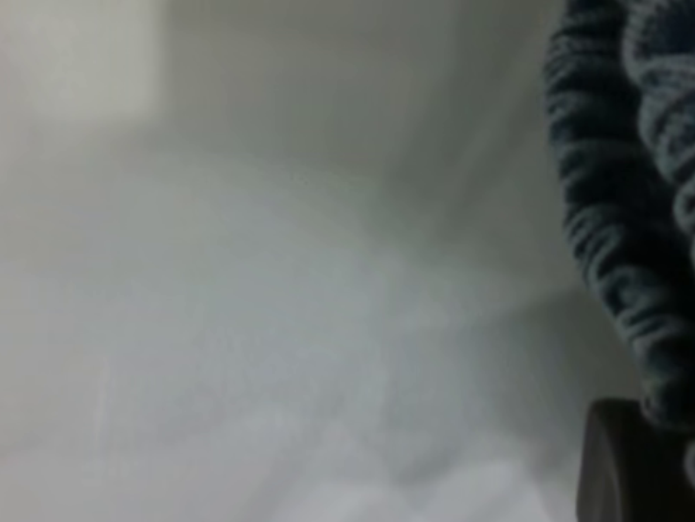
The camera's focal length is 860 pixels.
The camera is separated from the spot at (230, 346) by 5.9 inches.
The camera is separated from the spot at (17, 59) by 4.9 inches.
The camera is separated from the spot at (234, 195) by 5.4 inches.
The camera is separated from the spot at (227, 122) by 5.3 inches.
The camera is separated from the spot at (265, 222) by 5.6 inches.
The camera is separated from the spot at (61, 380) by 5.7 inches.
